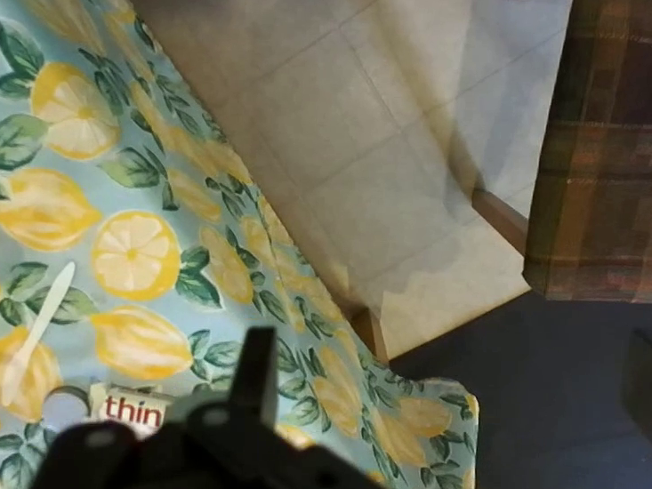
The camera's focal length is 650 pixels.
the white plastic knife at x=37, y=335 depth estimate: 0.57 m.
the small grey disc at x=64, y=407 depth from viewpoint: 0.59 m.
depth at point x=563, y=347: 1.45 m.
closest between point x=455, y=412 and point x=319, y=60: Point x=455, y=412.
point x=237, y=435 camera distance: 0.11 m.
the white plastic knife at x=37, y=335 → the small grey disc at x=64, y=407 length: 0.07 m.
point x=480, y=350 camera range: 1.46 m.
point x=437, y=368 camera depth: 1.47 m.
